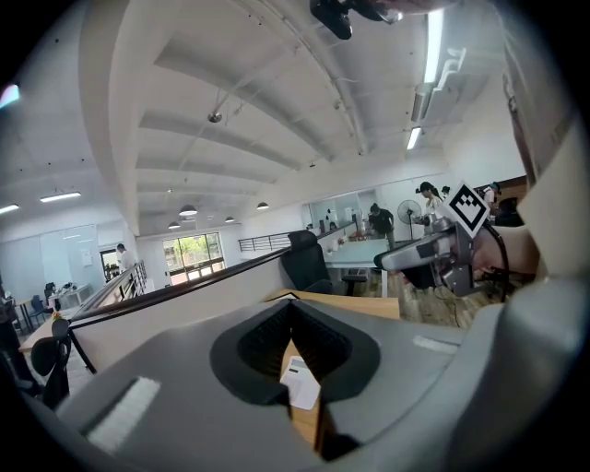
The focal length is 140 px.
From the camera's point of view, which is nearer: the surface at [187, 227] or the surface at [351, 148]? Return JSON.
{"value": "surface at [351, 148]"}
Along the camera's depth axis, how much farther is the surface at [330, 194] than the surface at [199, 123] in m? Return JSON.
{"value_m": 3.18}
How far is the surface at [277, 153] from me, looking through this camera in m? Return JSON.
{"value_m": 4.44}
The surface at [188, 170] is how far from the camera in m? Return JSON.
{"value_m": 3.46}
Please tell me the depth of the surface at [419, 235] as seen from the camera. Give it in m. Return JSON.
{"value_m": 3.75}
